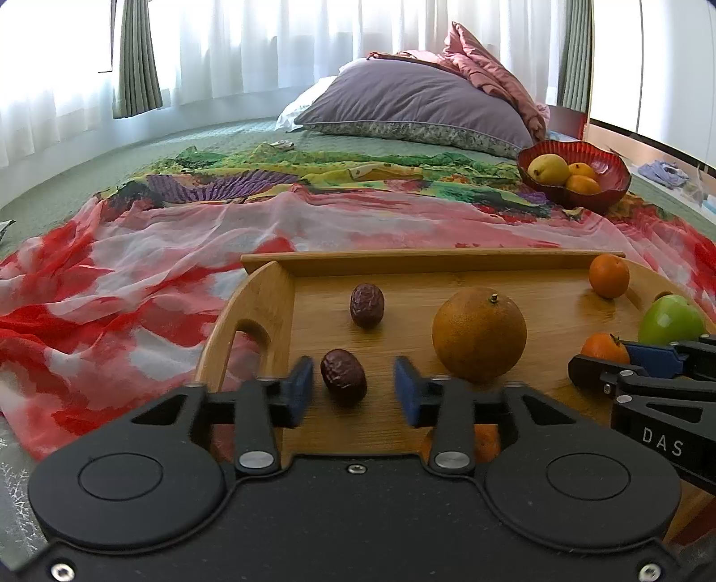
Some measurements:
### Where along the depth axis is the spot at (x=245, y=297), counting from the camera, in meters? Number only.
0.190

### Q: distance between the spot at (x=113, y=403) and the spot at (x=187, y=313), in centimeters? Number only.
8.9

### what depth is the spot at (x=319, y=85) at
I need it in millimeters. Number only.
1001

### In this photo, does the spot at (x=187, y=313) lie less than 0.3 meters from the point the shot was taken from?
yes

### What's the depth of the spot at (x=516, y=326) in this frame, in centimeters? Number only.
15.7

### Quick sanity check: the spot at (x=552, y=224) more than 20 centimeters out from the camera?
yes

